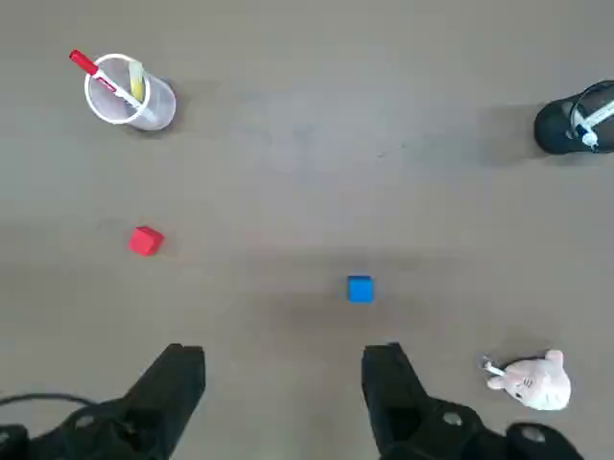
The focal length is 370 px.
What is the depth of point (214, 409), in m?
0.651
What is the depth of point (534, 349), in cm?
61.4
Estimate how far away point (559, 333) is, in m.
0.609
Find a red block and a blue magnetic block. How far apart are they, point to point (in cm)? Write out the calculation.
Red block: pixel (146, 240), depth ≈ 57.9 cm
Blue magnetic block: pixel (359, 285), depth ≈ 57.9 cm
Difference in the image plane ≈ 34.0 cm
Depth difference = 57.9 - 57.9 = 0.0 cm
Total distance = √(difference in the image plane² + depth difference²) = √(34.0² + 0.0²) = 34.0 cm
